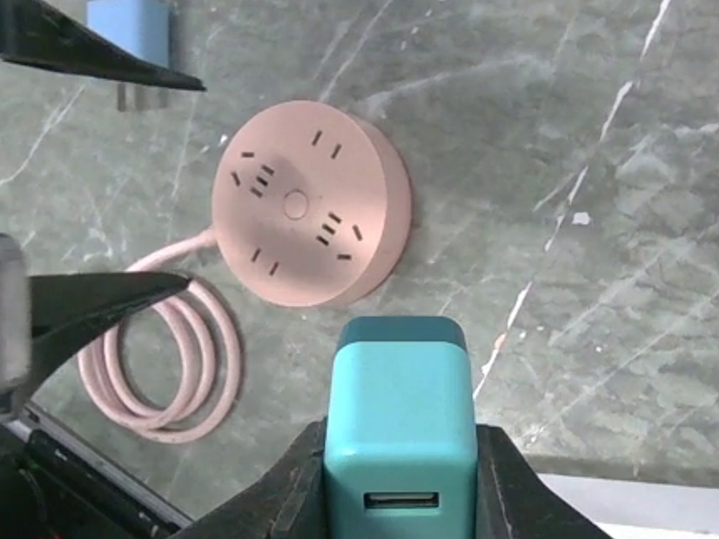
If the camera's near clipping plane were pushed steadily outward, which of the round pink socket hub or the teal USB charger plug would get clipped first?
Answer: the teal USB charger plug
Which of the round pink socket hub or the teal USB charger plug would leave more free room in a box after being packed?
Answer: the teal USB charger plug
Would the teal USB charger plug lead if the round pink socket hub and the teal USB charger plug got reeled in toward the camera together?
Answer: yes
